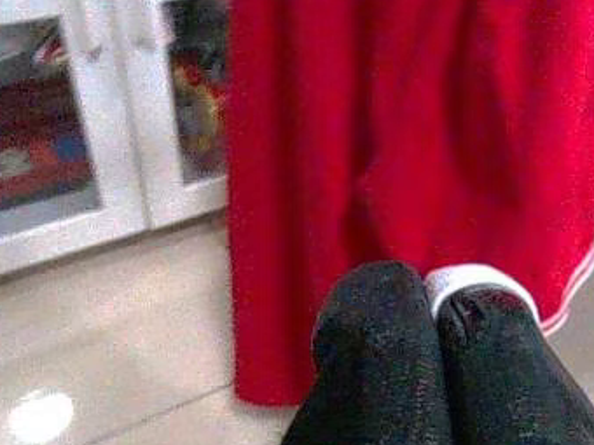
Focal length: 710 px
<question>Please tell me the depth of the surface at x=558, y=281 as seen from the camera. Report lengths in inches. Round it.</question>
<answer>13 inches</answer>
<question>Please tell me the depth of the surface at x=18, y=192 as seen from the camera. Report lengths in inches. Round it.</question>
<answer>43 inches</answer>
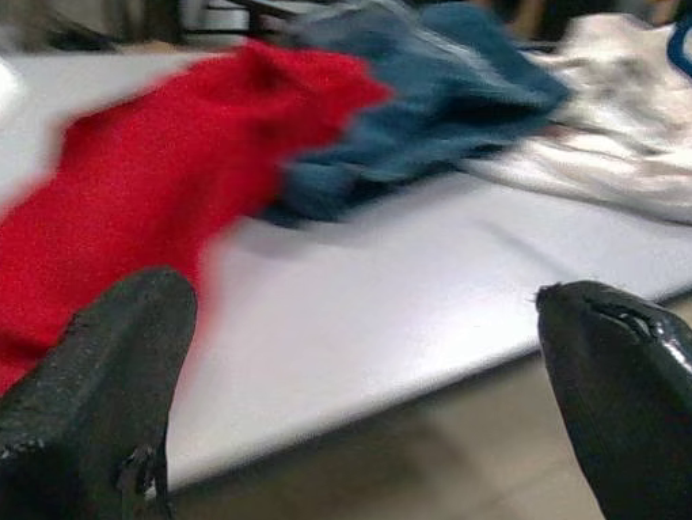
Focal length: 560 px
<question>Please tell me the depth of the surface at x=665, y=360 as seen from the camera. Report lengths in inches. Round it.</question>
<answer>3 inches</answer>
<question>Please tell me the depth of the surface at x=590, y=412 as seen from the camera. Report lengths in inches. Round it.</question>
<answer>3 inches</answer>
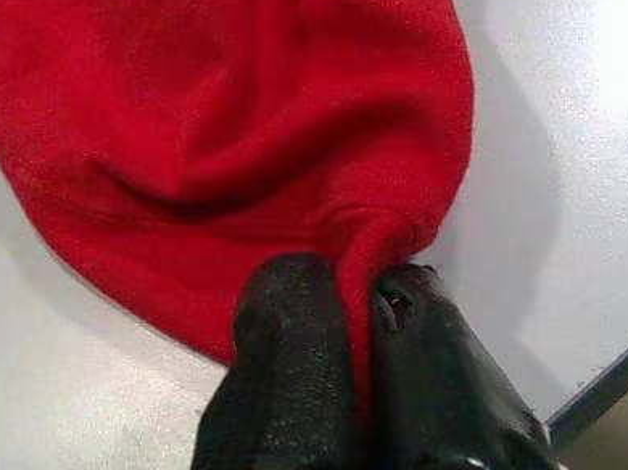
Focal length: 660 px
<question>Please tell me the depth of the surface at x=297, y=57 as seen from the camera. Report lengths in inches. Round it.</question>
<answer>5 inches</answer>
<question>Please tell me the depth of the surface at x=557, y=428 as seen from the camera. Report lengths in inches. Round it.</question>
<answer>4 inches</answer>
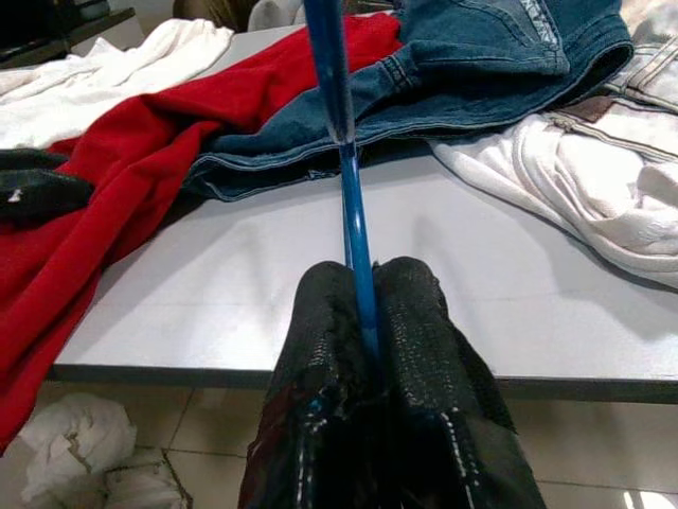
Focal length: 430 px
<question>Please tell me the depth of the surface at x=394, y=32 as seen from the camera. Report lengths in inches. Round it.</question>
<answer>15 inches</answer>
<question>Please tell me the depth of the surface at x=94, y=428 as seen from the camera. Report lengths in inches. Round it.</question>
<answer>37 inches</answer>
